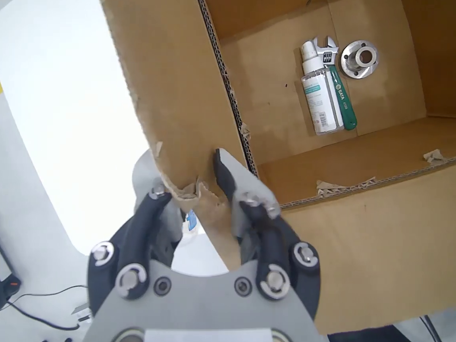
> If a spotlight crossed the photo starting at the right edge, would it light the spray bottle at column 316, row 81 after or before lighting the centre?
before
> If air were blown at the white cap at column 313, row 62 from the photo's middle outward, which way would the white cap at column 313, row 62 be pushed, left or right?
right
